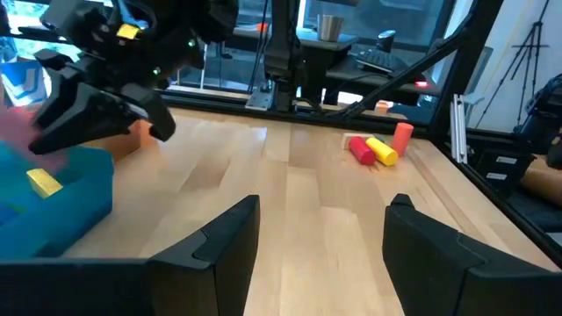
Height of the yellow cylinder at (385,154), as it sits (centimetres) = 2.8
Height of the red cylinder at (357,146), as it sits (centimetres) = 2.6
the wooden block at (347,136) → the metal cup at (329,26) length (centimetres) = 55.2
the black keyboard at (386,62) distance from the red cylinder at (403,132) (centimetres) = 57.0
